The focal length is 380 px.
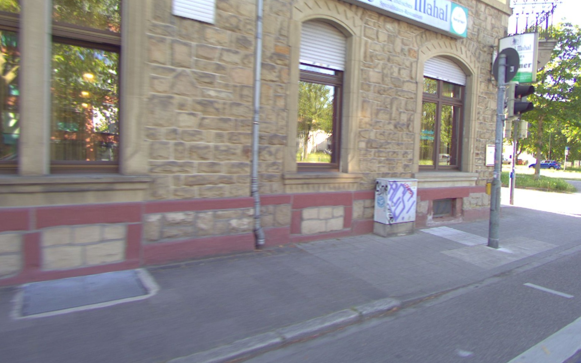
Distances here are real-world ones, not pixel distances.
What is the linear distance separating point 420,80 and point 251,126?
4010 mm

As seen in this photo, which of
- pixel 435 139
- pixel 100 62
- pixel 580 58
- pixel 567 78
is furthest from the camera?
pixel 567 78

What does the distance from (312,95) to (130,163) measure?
3.30 metres

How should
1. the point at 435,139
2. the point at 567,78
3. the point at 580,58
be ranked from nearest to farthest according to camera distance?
the point at 435,139 < the point at 580,58 < the point at 567,78

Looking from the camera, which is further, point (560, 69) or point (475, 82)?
point (560, 69)

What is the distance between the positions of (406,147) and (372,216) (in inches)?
61.5

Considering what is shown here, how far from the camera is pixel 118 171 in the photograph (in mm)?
4570

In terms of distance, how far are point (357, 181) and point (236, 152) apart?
2.47 m

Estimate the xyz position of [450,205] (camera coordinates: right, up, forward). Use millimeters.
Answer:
(3646, -519, 8555)

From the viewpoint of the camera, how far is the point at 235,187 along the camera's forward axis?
17.5 ft

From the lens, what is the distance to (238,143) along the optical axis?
5.29 metres

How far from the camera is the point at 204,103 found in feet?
16.2

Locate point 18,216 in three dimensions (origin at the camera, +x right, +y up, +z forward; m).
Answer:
(-2.82, -0.34, 3.98)

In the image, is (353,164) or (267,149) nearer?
(267,149)

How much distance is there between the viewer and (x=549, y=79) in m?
20.6

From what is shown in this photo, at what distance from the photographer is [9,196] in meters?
3.96

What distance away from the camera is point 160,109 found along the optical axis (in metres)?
4.64

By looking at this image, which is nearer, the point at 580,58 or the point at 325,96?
the point at 325,96

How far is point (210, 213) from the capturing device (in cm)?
513

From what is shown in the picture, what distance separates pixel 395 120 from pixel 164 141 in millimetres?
4408

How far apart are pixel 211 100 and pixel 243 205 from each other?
58.5 inches

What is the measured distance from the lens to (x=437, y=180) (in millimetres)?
8034

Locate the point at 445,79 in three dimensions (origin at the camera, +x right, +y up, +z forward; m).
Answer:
(3.67, 2.33, 8.69)
